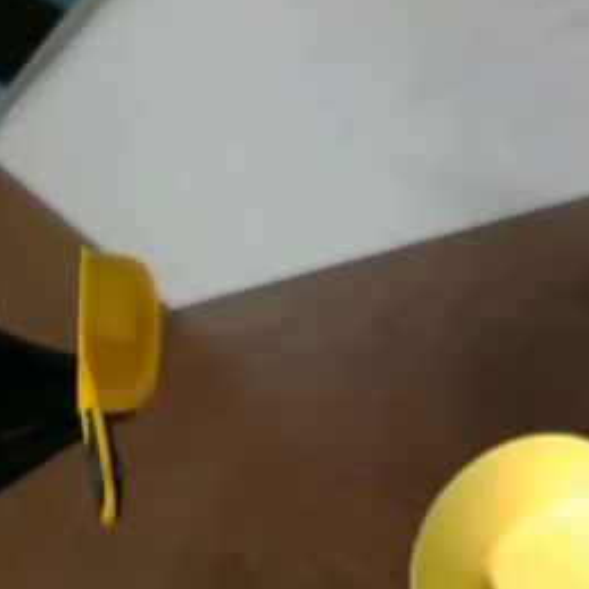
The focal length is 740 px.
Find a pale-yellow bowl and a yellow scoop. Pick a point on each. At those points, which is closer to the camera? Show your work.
Pale-yellow bowl: at (535, 540), depth ≈ 37.8 cm
Yellow scoop: at (116, 284), depth ≈ 28.1 cm
Compare the depths: 28.1 < 37.8
Closer to the camera: yellow scoop
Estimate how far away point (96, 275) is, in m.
0.280
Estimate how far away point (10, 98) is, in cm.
90.1
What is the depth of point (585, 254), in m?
0.549
